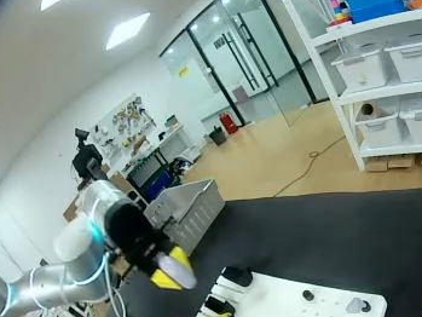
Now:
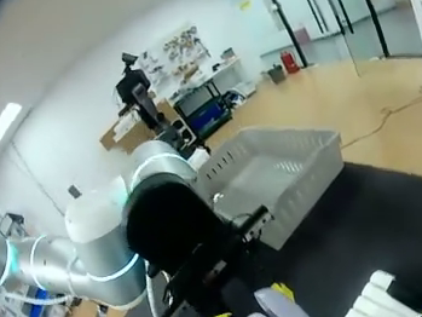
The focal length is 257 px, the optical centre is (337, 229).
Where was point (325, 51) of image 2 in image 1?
[261, 107]
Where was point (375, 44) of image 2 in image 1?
[302, 93]
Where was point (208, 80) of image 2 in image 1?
[155, 149]
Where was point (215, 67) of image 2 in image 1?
[161, 135]
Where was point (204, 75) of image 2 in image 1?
[152, 145]
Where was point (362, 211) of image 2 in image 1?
[228, 231]
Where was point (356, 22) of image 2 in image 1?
[282, 76]
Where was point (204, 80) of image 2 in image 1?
[152, 149]
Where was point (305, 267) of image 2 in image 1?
hidden
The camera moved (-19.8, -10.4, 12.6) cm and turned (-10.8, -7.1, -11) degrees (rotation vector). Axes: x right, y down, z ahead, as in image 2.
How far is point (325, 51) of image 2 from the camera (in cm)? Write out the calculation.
Match in image 1: (261, 107)
Lens distortion: too large to triangulate
Depth by eye ≈ 338.1 cm
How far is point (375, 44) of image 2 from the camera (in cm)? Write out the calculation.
Match in image 1: (302, 93)
Lens distortion: too large to triangulate
Depth by eye ≈ 285.2 cm
